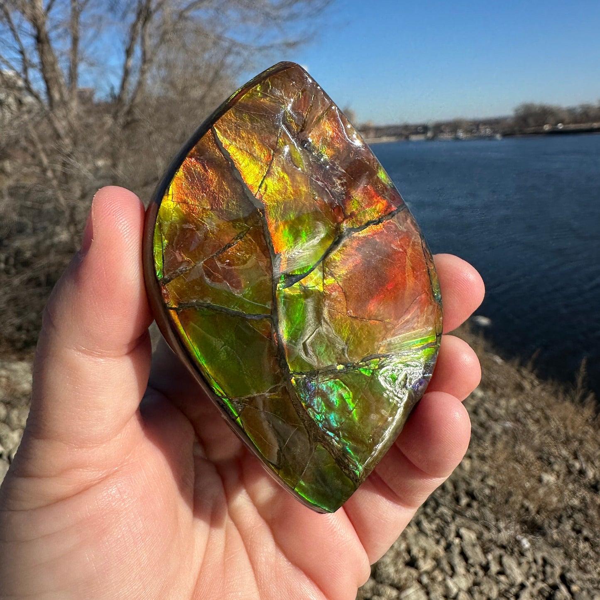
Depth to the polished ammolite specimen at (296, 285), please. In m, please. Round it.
0.16
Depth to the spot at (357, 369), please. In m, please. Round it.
0.16
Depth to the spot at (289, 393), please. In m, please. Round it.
0.16
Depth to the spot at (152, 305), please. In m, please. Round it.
0.16
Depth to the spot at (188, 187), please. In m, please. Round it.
0.16
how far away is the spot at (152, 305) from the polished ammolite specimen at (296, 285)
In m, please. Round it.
0.03
